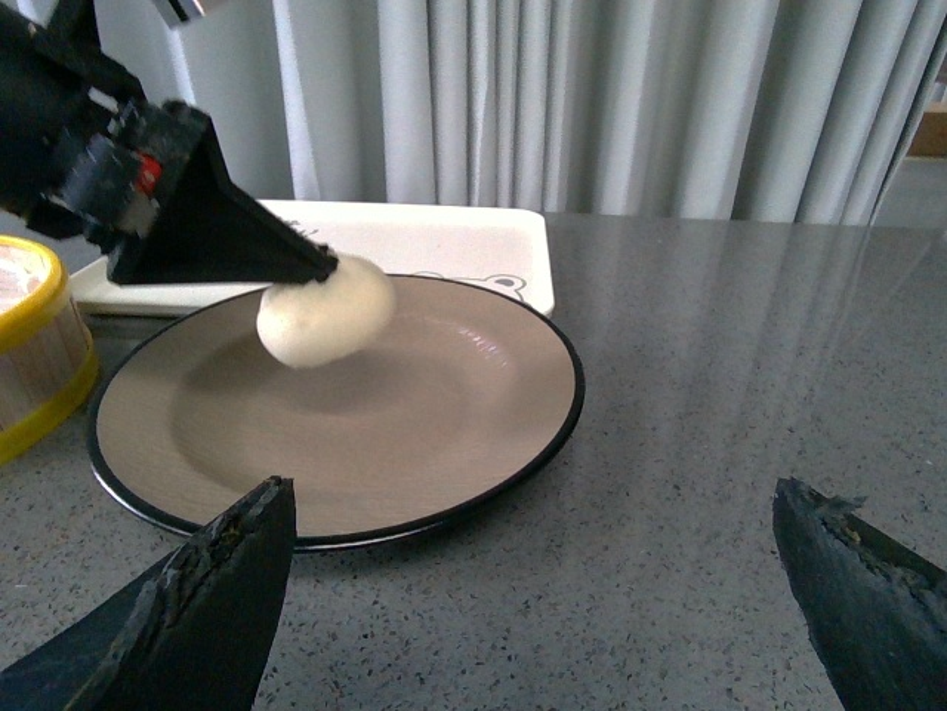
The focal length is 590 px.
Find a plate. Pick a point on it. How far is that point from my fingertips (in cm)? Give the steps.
Where the fingertips would meet: at (520, 495), depth ≈ 10.0 cm
Plate: at (443, 431), depth ≈ 28.9 cm
Ahead = object depth - fingertip depth = 28.9 - 10.0 = 18.9 cm
Right of the fingertips ≈ -2.3 cm
Down from the fingertips ≈ 1.1 cm
Distance = √(ahead² + right² + down²) = √(18.9² + (-2.3)² + 1.1²) = 19.1 cm
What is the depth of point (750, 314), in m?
0.460
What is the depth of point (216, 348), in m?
0.318
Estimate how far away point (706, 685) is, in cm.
19.9
